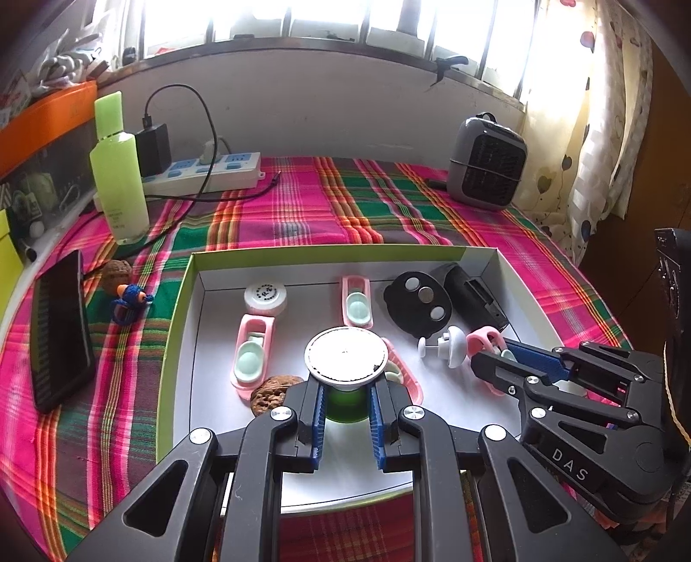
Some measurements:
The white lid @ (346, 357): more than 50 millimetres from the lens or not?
yes

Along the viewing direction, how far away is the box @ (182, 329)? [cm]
12.6 centimetres

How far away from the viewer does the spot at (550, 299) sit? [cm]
22.8 centimetres

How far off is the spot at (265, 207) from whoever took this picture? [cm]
26.1 centimetres

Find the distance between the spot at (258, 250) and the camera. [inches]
6.3 inches

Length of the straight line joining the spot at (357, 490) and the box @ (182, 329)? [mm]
125 millimetres

